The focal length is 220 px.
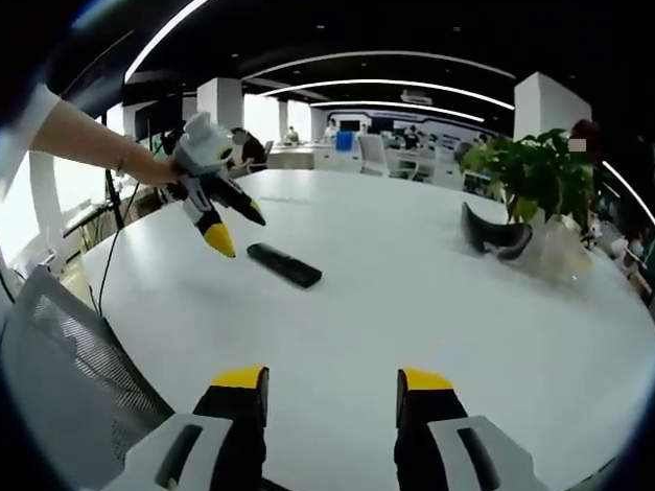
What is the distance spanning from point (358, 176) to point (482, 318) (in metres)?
0.942

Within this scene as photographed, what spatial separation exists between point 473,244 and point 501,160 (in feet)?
0.782

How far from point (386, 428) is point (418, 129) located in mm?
6510

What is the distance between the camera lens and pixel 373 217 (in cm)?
53.0

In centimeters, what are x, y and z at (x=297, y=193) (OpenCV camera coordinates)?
(-10.3, -17.7, 73.2)

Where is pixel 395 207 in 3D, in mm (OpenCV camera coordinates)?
(196, -112, 613)

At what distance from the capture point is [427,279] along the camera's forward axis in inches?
12.01

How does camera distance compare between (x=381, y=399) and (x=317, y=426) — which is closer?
(x=317, y=426)

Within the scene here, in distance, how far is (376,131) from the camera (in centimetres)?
496.6

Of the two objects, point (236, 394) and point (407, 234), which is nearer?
point (236, 394)

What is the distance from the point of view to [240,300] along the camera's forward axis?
268mm

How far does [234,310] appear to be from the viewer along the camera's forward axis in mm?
250

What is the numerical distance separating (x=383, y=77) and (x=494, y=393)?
5295mm

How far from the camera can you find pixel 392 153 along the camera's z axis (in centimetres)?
311.2

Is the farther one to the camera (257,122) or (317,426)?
(257,122)

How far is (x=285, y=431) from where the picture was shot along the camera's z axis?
0.125m

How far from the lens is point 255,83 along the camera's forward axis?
151.34 inches

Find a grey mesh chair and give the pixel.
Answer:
(67, 361)
